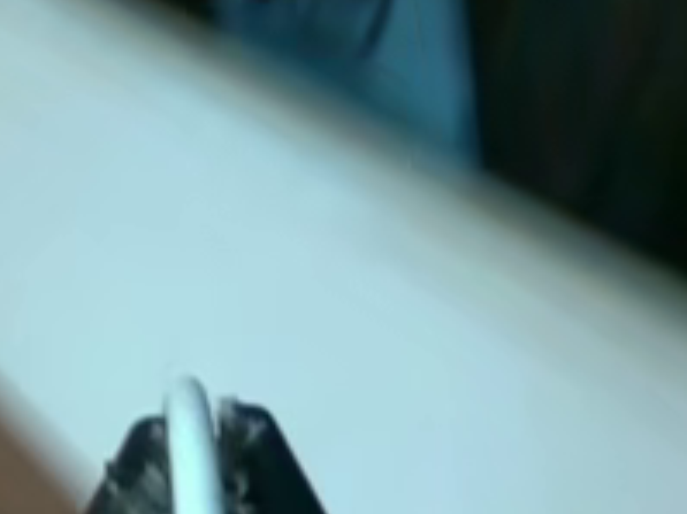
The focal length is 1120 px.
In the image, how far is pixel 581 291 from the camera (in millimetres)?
593

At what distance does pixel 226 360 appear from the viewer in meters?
0.774

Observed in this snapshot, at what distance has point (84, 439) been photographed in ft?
2.995

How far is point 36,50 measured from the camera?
2.834 feet

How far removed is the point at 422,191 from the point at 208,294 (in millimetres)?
194

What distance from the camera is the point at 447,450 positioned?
0.661 meters

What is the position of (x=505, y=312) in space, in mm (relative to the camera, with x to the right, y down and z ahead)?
(82, 27, 617)

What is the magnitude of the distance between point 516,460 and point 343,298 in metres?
0.136

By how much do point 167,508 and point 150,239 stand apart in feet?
2.429

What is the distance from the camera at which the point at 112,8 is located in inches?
32.25

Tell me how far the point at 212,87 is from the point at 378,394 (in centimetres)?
22.9

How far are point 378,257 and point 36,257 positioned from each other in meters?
0.368

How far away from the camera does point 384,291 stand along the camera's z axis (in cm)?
66.9

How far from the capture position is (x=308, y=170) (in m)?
0.692

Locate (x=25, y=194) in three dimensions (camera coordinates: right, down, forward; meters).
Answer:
(-0.265, -0.051, 0.909)

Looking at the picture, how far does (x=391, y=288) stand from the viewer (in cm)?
66.4

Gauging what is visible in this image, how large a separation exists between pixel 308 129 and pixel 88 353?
0.999 ft

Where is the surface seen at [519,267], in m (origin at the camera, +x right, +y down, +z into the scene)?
(0.090, 0.004, 0.613)
